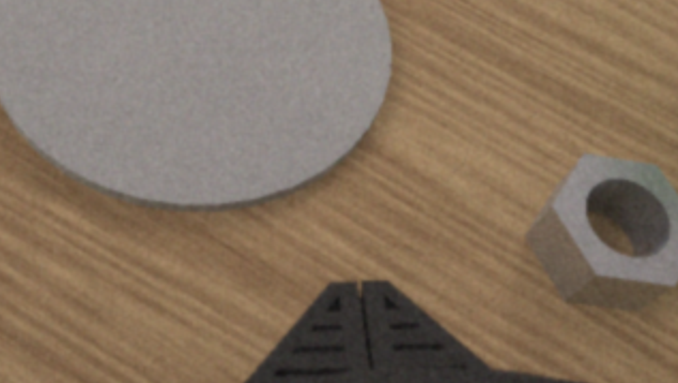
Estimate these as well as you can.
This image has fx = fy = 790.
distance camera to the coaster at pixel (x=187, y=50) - 202 millimetres.
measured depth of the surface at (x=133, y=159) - 184 millimetres.
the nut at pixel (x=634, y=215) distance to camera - 199 millimetres.
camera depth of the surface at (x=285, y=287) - 180 millimetres.
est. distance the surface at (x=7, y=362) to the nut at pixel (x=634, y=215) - 150 millimetres.
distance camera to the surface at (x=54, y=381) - 160 millimetres.
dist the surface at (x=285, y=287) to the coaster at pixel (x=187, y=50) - 68 millimetres.
